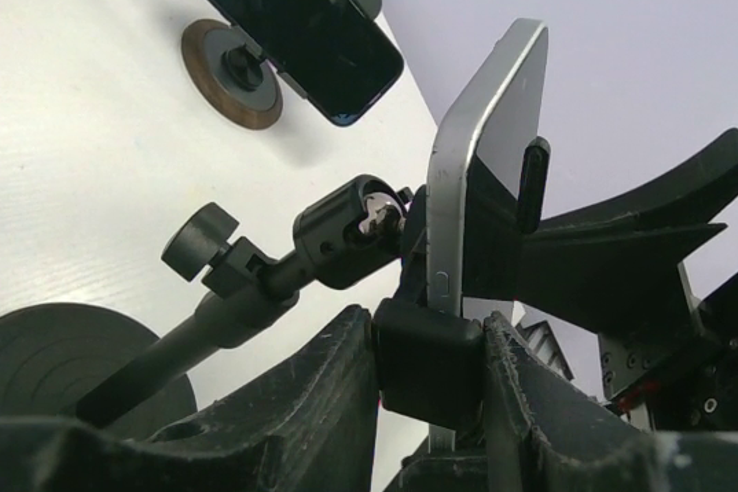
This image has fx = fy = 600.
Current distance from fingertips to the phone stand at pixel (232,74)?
~37.5 centimetres
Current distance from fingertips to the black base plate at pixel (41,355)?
~21.0 centimetres
